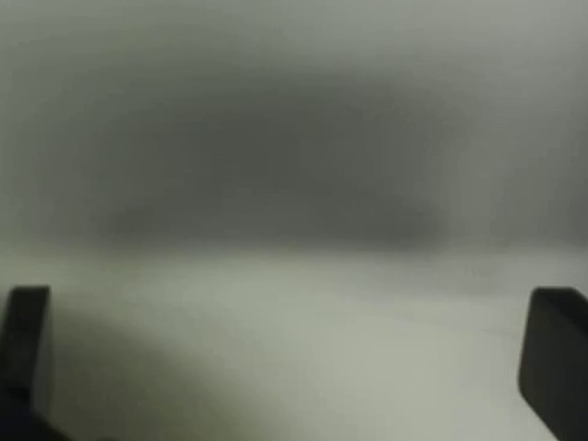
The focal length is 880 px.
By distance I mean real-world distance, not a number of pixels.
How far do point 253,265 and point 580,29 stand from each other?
7.6 centimetres

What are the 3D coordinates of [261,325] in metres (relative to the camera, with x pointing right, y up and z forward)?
(-0.007, -0.022, 0.191)

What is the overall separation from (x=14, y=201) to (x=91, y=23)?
39mm

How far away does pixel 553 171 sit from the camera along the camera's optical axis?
7.51 inches

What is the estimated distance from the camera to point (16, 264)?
17.4 cm

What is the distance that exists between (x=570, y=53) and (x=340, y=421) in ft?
0.30

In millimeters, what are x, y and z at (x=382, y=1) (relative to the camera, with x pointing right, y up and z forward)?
(16, 41, 169)

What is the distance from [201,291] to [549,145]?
2.94 inches

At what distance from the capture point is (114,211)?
0.571ft

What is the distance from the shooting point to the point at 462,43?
17.6 cm

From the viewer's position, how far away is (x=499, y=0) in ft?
0.57

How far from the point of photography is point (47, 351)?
0.473 ft

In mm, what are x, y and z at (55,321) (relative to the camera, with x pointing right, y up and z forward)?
(-50, -22, 181)

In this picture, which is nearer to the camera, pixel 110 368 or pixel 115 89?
pixel 115 89

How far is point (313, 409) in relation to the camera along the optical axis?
20.2cm

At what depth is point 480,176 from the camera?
188 millimetres

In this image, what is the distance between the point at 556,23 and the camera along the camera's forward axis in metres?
0.18

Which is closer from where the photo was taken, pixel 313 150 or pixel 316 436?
pixel 313 150

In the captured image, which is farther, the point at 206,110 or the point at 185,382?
the point at 185,382
